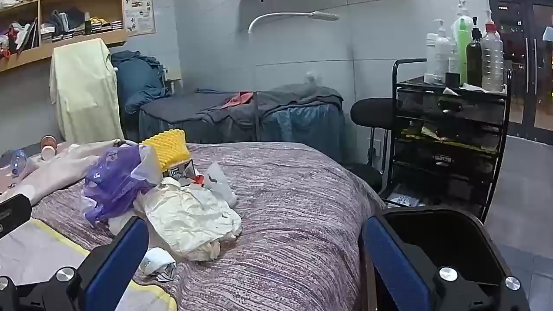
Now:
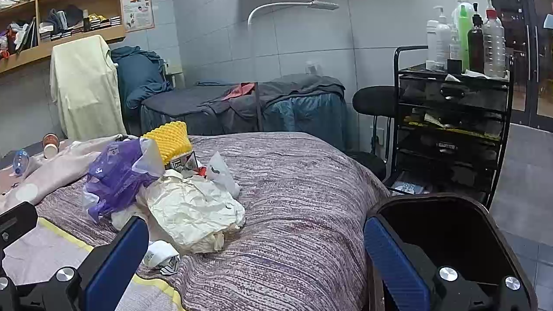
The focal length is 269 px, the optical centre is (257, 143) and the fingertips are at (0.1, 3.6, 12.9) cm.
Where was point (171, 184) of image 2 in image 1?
[168, 191]
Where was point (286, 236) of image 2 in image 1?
[281, 247]
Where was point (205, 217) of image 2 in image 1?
[201, 226]
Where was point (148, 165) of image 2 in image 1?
[146, 172]
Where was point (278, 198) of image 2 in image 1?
[274, 208]
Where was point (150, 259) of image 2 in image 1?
[147, 266]
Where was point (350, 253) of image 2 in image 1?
[344, 264]
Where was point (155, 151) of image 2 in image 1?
[154, 158]
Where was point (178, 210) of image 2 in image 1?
[175, 218]
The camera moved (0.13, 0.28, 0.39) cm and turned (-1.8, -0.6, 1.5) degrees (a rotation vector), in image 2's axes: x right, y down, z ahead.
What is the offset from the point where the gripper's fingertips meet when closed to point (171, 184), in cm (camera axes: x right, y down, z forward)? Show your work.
Match in image 1: (168, 191)
Lens distortion: small
Without the rotation = (168, 191) rotated by (1.8, 0.6, -1.5) degrees = (173, 184)
Shift in x = 173 − 171 = 2 px, too small to triangulate
Estimated depth ≈ 33.8 cm
Right of the camera ≈ -11.4 cm
Down from the camera ≈ 5.3 cm
Offset = (right, down, depth) − fingertips = (-11.4, 5.3, 33.8) − (0.1, 3.6, 12.9) = (-11.5, 1.7, 20.9) cm
If I closed now, would that point be between the fingertips? no
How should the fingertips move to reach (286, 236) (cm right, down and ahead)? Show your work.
Match in image 1: (281, 247)
Lens distortion: small
Without the rotation = (281, 247) rotated by (1.8, 0.6, -1.5) degrees = (286, 237)
Shift in y = 237 − 236 = 1 px, too small to triangulate
Estimated depth ≈ 26.2 cm
Right of the camera ≈ 3.0 cm
Down from the camera ≈ 9.5 cm
Offset = (right, down, depth) − fingertips = (3.0, 9.5, 26.2) − (0.1, 3.6, 12.9) = (2.9, 5.9, 13.3) cm
If I closed now, would that point be between the fingertips? no
